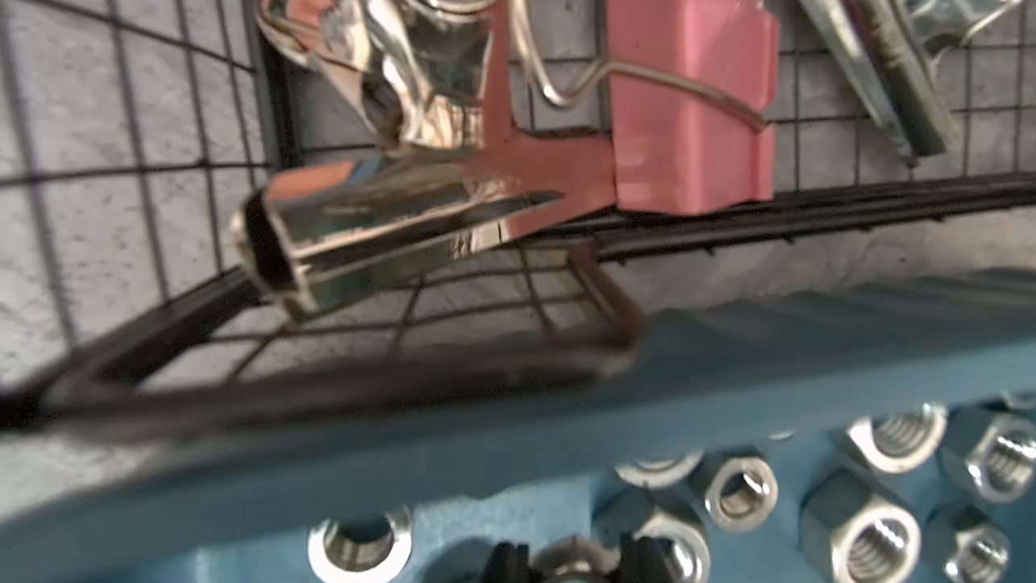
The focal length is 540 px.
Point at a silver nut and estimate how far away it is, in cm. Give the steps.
Location: (643, 516)
Edge pixels: (612, 500), (709, 572)
Apparent size = sqrt((709 - 612)^2 + (572 - 500)^2) = 121 px
Physical size: about 2.5 cm
Distance = focal length * physical size / apparent size = 540 * 2.5 / 121 = 11.2 cm
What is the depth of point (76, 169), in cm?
9.3
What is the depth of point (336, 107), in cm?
9.8
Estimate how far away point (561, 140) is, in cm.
9.7
